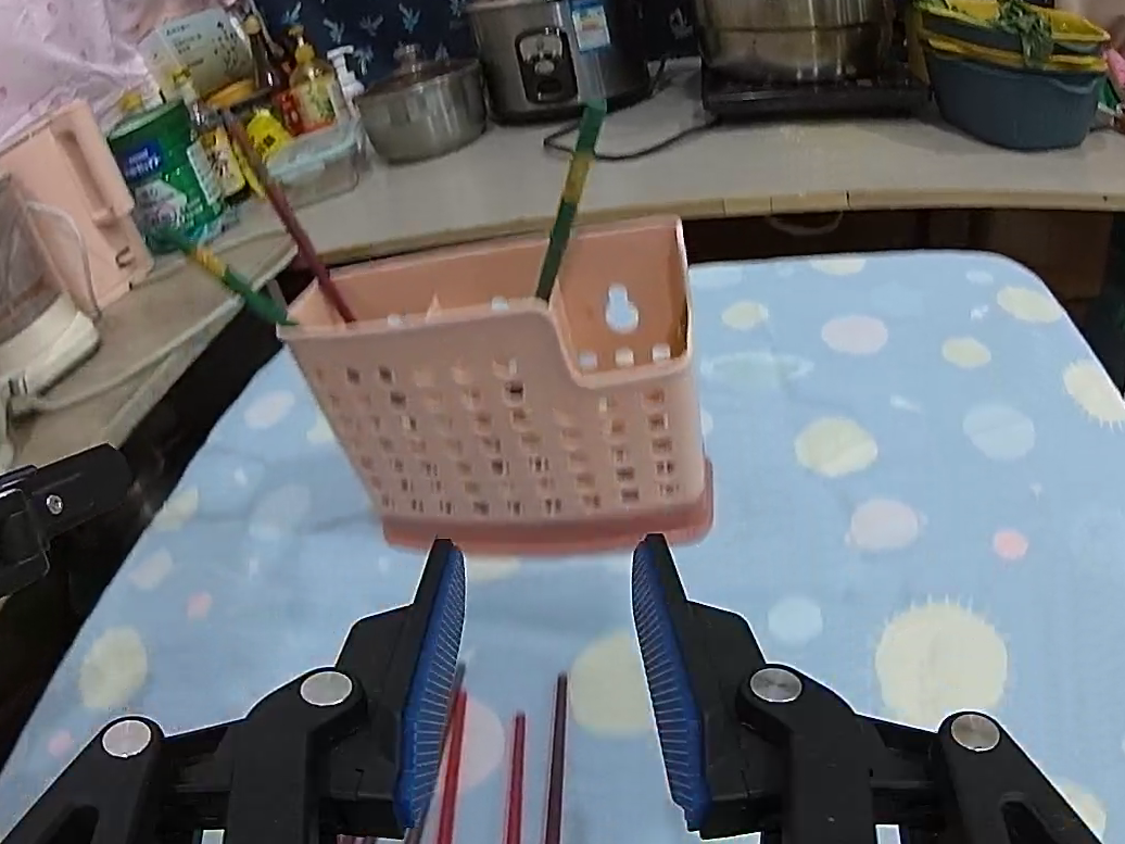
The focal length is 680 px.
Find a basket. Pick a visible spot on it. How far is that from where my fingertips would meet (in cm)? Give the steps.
Where the fingertips would meet: at (553, 579), depth ~ 12.9 cm
Basket: at (510, 414), depth ~ 29.4 cm
Forward = object depth - fingertip depth = 29.4 - 12.9 = 16.5 cm
Right of the fingertips ~ -1.7 cm
Down from the fingertips ~ -2.8 cm
Straight-line distance = sqrt(forward**2 + right**2 + down**2) = sqrt(16.5**2 + (-1.7)**2 + (-2.8)**2) = 16.8 cm
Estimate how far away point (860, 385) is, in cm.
38.8
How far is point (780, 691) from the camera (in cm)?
7.5
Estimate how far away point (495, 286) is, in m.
0.33
